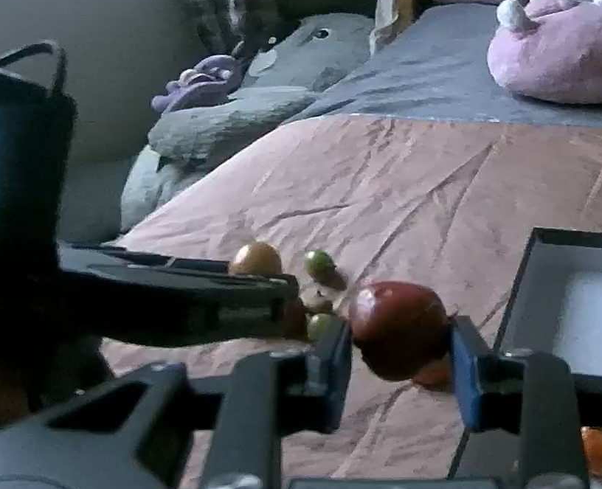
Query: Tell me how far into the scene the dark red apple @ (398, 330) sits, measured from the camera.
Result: 13.3 centimeters.
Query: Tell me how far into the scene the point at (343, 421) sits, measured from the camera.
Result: 40.1 centimeters.
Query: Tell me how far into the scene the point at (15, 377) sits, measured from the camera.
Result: 16.1 centimeters.
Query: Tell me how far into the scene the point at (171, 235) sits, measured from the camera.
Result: 66.6 centimeters.
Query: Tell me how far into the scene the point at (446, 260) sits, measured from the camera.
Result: 52.3 centimeters.
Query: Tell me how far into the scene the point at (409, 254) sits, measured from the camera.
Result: 54.6 centimeters.
